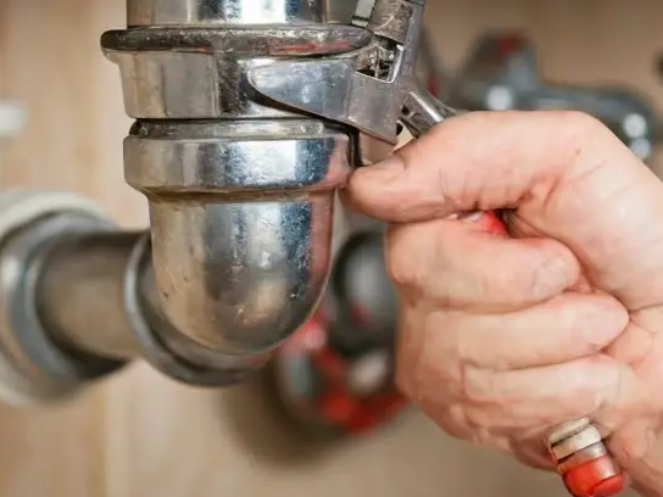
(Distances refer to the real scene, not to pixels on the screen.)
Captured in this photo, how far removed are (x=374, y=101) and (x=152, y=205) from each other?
0.07 m

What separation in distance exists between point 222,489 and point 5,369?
236 mm

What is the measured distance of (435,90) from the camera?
0.82 m

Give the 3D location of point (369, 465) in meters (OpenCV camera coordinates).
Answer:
(0.02, 0.11, 0.92)

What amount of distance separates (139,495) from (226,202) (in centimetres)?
41

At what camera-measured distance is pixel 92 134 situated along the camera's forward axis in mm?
815

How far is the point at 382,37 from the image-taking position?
48cm

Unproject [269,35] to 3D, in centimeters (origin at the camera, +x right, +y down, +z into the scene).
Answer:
(-2, -5, 44)

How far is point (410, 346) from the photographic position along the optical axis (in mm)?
569

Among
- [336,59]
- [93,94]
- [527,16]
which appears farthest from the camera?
[527,16]

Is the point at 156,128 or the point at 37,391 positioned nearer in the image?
the point at 156,128

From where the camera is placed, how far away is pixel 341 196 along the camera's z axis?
0.52 m

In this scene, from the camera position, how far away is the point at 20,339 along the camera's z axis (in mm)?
640

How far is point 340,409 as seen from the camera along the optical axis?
0.85 m

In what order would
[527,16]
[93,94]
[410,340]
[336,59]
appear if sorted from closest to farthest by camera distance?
[336,59], [410,340], [93,94], [527,16]

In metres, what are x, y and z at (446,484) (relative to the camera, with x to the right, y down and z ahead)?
(0.06, 0.12, 0.96)

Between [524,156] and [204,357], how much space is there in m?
0.12

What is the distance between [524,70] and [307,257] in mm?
386

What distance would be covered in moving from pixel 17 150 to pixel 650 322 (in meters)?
0.34

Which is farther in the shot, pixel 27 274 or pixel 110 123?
pixel 110 123

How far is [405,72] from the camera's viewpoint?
484mm

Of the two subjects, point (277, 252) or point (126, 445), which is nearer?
point (277, 252)

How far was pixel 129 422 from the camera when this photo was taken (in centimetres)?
84
